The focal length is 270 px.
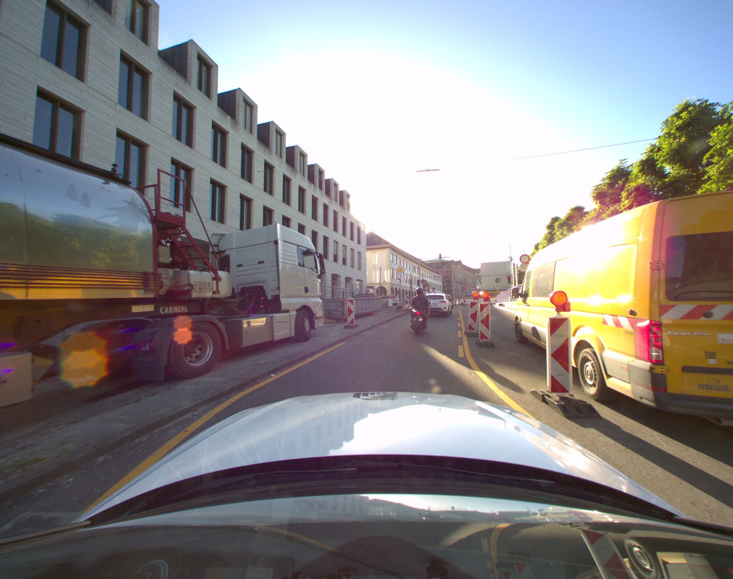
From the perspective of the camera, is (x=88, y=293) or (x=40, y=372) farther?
(x=88, y=293)

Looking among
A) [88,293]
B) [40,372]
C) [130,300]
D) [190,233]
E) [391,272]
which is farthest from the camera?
[391,272]

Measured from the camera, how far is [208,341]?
5196mm

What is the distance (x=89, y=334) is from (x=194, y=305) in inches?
64.3

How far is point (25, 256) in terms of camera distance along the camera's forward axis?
10.1 ft

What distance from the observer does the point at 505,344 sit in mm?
7693

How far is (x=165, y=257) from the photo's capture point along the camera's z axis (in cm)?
497

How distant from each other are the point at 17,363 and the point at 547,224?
140ft

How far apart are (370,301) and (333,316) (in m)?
4.32

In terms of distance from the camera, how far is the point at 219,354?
5267 mm

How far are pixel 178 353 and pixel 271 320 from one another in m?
2.47

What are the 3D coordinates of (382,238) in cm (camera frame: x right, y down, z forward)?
(244, -1134, 6389)

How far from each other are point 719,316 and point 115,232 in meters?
7.21

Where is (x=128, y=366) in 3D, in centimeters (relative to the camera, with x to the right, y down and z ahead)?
(-479, 153, 539)

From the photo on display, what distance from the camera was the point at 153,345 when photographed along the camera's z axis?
14.1 feet

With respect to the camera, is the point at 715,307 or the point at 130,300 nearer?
the point at 715,307

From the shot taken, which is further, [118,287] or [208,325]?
[208,325]

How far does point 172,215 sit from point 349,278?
34450 millimetres

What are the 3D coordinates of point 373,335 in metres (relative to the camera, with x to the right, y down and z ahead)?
(0.07, 1.68, 9.84)

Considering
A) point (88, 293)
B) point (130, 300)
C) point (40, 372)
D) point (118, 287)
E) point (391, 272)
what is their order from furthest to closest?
point (391, 272)
point (130, 300)
point (118, 287)
point (88, 293)
point (40, 372)

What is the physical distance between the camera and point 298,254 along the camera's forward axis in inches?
336

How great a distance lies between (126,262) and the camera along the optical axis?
4.05 m

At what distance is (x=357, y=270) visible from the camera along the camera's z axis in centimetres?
3908
